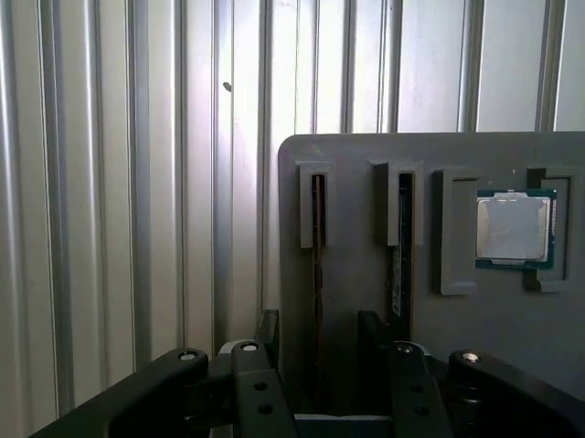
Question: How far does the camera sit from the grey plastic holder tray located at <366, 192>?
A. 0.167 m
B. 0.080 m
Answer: A. 0.167 m

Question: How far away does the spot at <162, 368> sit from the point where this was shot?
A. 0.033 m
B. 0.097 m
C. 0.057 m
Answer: B. 0.097 m

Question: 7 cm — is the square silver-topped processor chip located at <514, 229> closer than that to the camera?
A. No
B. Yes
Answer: A. No

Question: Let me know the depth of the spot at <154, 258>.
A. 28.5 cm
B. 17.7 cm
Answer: B. 17.7 cm

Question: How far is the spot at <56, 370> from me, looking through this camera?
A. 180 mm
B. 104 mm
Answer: A. 180 mm

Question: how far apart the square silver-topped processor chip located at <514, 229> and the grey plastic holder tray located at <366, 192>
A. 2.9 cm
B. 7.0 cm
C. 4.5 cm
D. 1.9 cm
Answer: B. 7.0 cm

